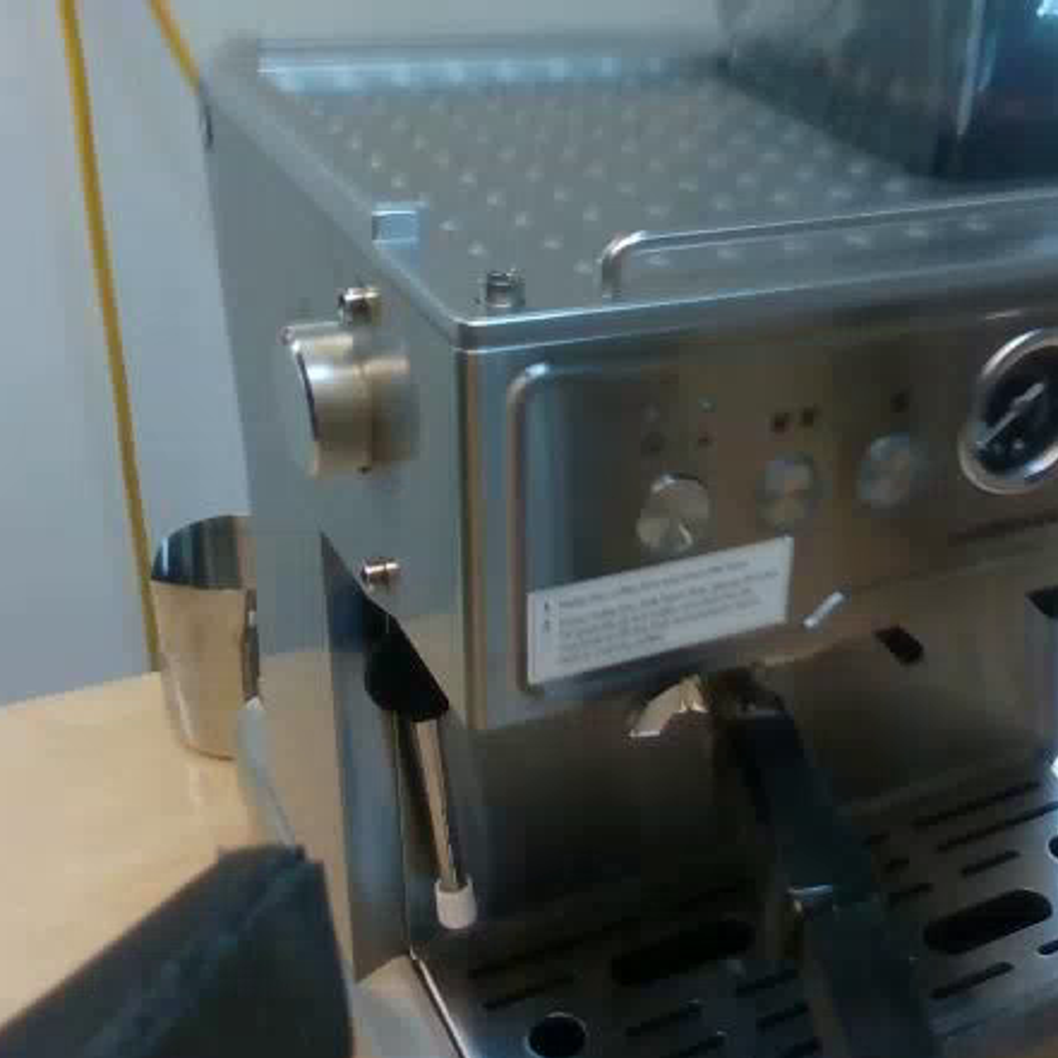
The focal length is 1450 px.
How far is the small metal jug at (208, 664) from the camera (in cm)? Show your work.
Physical size: about 11.0 cm
Edge pixels: (196, 520), (216, 759)
Size in the image = sqrt((216 - 196)^2 + (759 - 520)^2) = 240 px
Depth = focal length * physical size / size in the image = 1450 * 11.0 / 240 = 66.5 cm
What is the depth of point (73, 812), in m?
0.635
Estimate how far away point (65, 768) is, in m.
0.661
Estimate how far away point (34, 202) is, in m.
0.968
